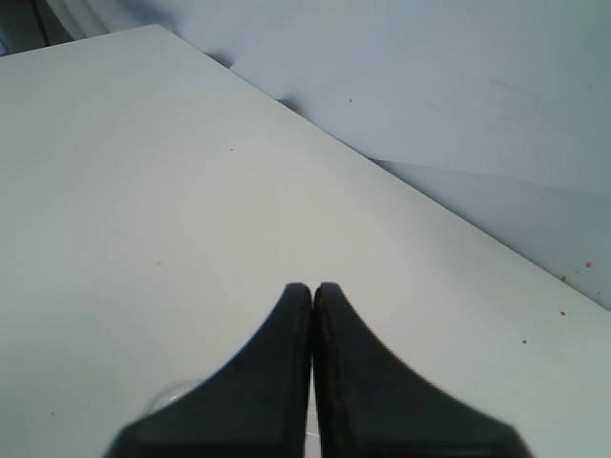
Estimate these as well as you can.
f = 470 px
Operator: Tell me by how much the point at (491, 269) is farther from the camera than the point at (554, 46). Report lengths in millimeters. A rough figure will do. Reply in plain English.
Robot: 93 mm farther.
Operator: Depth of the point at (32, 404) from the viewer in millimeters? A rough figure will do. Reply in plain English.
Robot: Maybe 334 mm.
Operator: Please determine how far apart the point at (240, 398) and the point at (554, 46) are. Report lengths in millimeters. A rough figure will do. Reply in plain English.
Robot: Close to 379 mm.
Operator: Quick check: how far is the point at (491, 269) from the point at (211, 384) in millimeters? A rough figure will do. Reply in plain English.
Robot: About 423 mm.
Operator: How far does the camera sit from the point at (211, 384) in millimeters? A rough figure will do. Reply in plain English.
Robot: The depth is 71 mm.
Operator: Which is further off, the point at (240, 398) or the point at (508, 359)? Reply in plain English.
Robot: It would be the point at (508, 359).
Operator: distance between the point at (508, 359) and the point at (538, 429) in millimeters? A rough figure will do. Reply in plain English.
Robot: That's roughly 56 mm.
